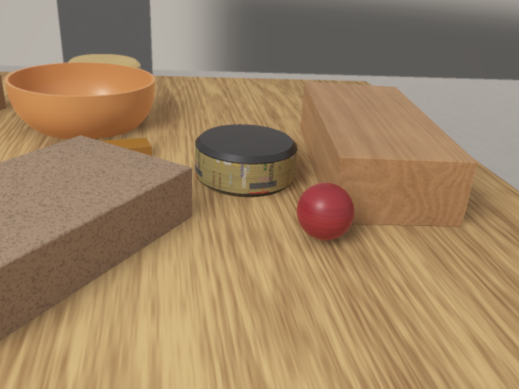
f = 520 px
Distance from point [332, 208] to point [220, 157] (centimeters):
10.8 centimetres
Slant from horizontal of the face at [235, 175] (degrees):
90°
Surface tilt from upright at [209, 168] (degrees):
0°
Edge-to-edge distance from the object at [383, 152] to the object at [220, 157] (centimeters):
2.0 centimetres
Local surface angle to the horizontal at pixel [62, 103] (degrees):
88°
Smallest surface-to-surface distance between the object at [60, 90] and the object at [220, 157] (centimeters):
9.4 centimetres
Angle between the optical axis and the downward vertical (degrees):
64°
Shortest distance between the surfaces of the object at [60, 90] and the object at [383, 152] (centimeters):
15.4 centimetres
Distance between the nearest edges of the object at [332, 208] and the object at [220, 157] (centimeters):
4.9 centimetres
